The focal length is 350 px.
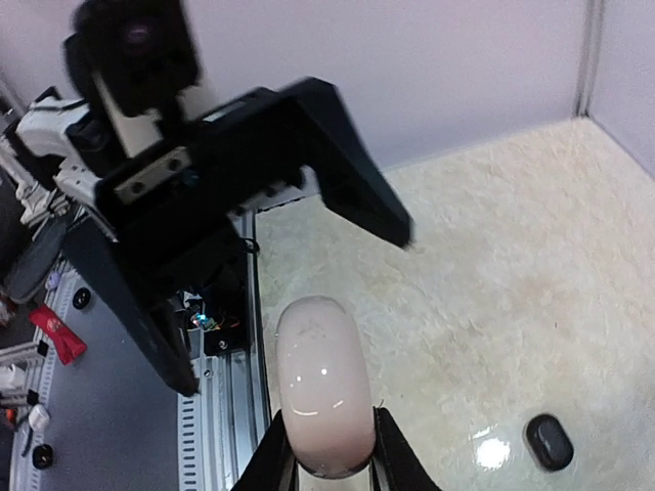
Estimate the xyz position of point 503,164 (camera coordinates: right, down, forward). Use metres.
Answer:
(0.296, -0.136, 0.534)

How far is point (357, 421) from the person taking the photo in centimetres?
6.8

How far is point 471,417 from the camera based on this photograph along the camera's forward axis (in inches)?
12.69

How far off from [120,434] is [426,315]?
472 mm

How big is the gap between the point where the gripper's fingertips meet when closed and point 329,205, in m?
0.11

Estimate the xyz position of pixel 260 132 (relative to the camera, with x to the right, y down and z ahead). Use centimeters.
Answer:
(-3.1, -5.0, 14.9)

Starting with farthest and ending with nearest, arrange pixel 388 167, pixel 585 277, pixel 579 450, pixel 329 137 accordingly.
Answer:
pixel 388 167, pixel 585 277, pixel 579 450, pixel 329 137

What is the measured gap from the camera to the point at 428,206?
522 mm

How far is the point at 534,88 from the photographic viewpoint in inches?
21.85

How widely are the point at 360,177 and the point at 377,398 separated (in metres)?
0.32

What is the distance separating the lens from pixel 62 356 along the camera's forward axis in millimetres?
492

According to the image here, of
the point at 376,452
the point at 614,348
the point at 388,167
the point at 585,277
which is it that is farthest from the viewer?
the point at 388,167

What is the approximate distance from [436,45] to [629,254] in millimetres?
435

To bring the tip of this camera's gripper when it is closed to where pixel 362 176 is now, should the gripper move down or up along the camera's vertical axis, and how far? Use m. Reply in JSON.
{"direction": "up", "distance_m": 0.078}

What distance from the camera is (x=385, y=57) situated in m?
0.49

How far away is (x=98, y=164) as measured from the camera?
234 mm

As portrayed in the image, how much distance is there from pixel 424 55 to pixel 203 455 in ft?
2.17

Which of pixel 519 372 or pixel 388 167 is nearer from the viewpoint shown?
pixel 519 372

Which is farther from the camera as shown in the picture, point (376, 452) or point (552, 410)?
point (552, 410)

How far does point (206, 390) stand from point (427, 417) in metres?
0.28

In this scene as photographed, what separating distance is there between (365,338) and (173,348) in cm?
33.0

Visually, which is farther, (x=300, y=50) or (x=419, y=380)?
(x=300, y=50)

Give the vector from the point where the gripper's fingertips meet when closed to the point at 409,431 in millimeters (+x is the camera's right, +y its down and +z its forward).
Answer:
(86, 149, 240)

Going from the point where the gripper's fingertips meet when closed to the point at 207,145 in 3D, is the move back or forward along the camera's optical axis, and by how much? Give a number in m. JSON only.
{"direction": "forward", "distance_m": 0.045}

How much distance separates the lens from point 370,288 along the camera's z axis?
0.46 meters

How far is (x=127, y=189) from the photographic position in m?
0.14

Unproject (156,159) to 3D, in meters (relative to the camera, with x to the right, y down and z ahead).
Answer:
(-0.078, -0.038, 0.141)
